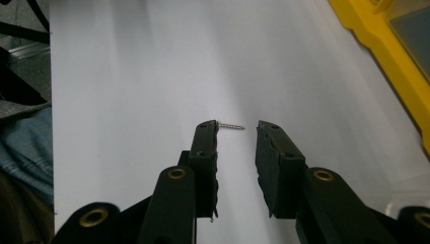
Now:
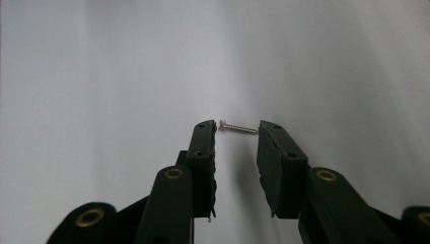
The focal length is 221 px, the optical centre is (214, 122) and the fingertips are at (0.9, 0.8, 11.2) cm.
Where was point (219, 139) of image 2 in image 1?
[220, 139]
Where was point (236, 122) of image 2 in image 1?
[229, 121]
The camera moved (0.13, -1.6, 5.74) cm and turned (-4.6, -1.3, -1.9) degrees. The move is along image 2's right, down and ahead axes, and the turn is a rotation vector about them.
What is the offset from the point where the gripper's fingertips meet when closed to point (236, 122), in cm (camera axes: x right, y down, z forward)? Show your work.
Match in image 1: (229, 121)
Lens distortion: small
With the camera's turn undone = (229, 121) rotated by (4.6, 1.3, 1.9) degrees = (234, 104)
Parallax in y = 104 - 122 = -18 px
Pixels from centre = 104 - 122 = -18 px
Depth = (focal length * move down - pixels from centre * move ahead) / parallax = (221 * (-1.6) - (-18) * 5.74) / (-18) = (-353.6 - (-103.32)) / (-18) = -250.28 / (-18) = 13.9 cm
Right of the camera = (x - centre x) * depth / focal length = (236 - 214) * 13.9 / 221 = 1.4 cm
Down from the camera = (y - centre y) * depth / focal length = (122 - 122) * 13.9 / 221 = 0.0 cm
From the fingertips = (right, down, depth) - fingertips = (1.4, 0.0, 13.9) - (0.9, 0.8, 11.2) = (0.5, -0.8, 2.7) cm
Would the fingertips close on that exact spot? no
